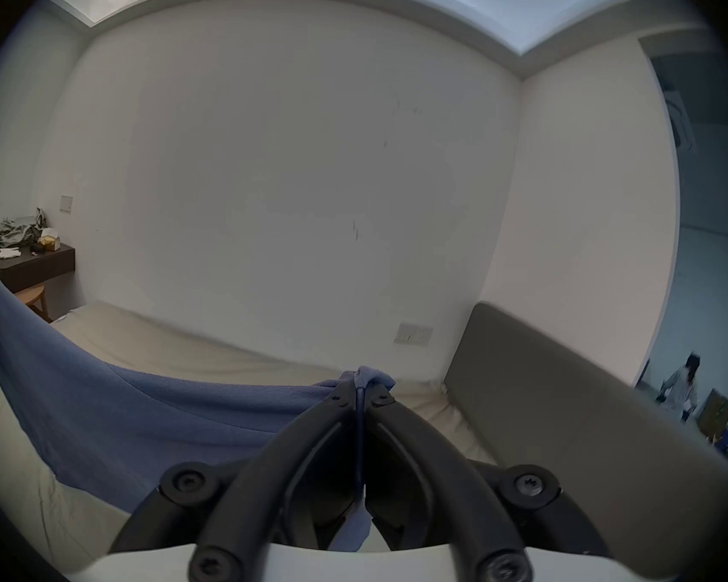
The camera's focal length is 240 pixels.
1. Which is further into the scene, the point at x=247, y=114 or the point at x=510, y=141?
point at x=510, y=141
2. distance from camera to the point at x=278, y=224 in centimetres? Leave out the unit.
90.2
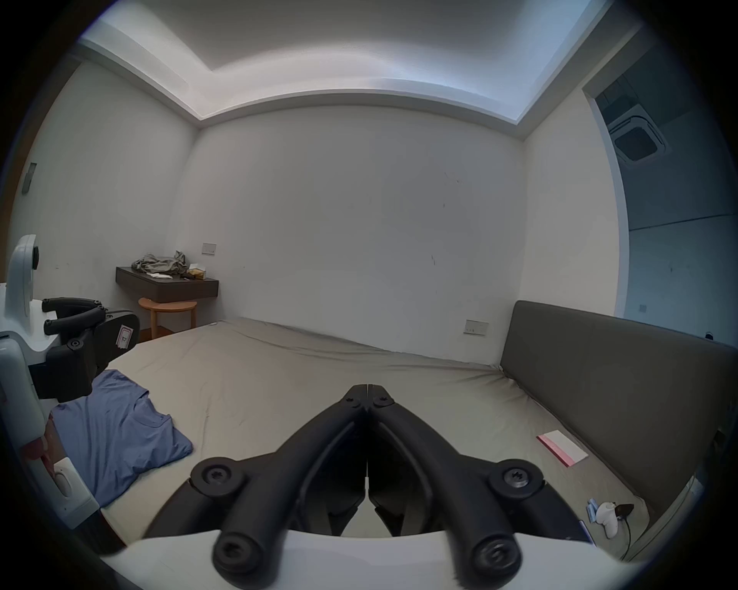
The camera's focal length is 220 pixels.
3. distance from camera to the point at x=361, y=305 in centimetres? Leave out the unit.
144.3
